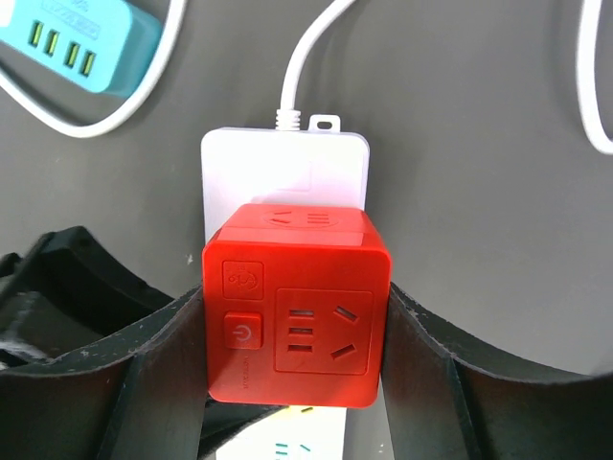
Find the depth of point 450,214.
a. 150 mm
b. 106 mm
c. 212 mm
c

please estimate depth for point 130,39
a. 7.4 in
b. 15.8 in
a

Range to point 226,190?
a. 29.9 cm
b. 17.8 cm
b

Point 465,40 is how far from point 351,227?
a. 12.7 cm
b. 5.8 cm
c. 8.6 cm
a

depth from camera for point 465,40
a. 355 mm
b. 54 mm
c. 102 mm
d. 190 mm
d

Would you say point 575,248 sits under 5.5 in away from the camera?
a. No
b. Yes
a

